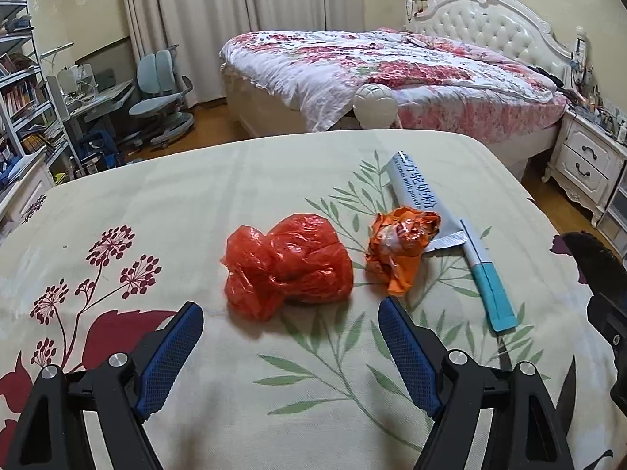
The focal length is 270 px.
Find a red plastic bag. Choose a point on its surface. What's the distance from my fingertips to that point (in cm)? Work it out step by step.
Where the fingertips would meet: at (287, 303), depth ≈ 13.1 cm
Red plastic bag: at (302, 261), depth ≈ 13.7 cm
Forward = object depth - fingertip depth = 13.7 - 13.1 = 0.6 cm
Right of the fingertips ≈ 0.8 cm
Down from the fingertips ≈ -2.0 cm
Straight-line distance = √(forward² + right² + down²) = √(0.6² + 0.8² + (-2.0)²) = 2.2 cm
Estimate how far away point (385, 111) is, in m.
0.473
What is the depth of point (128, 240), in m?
0.223
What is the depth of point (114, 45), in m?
1.745
